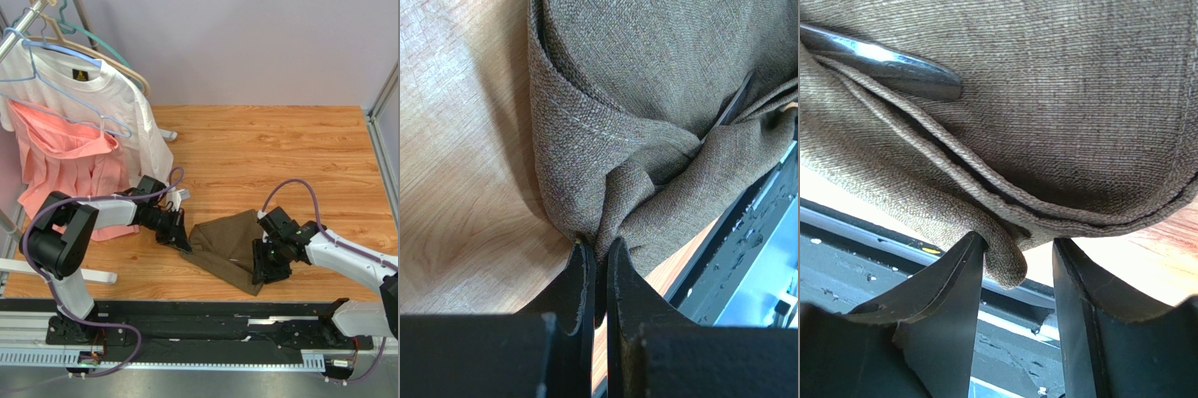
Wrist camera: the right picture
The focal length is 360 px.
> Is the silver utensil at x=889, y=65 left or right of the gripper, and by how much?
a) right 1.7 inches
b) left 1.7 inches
b
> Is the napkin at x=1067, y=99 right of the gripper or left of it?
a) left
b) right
b
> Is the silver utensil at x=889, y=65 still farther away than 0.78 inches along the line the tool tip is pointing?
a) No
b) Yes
b
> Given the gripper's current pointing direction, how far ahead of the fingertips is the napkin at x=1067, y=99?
0.5 inches.
